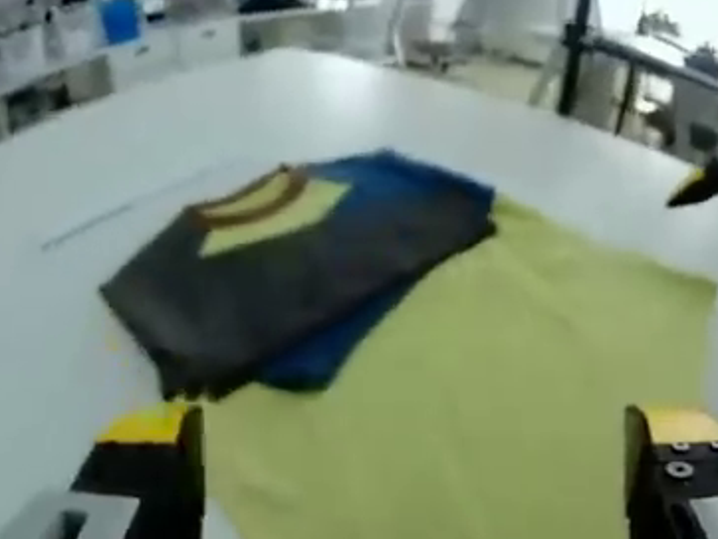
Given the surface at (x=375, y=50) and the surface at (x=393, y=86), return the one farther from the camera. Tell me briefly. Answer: Farther: the surface at (x=375, y=50)
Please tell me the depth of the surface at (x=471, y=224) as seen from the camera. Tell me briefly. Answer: Roughly 35.8 cm.
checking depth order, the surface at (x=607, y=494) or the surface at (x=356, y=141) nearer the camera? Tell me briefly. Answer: The surface at (x=607, y=494), I think.
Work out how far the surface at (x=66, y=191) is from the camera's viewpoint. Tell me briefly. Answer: Approximately 44.2 cm.
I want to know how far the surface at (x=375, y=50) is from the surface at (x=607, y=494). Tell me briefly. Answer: Straight line: 271.1 cm.
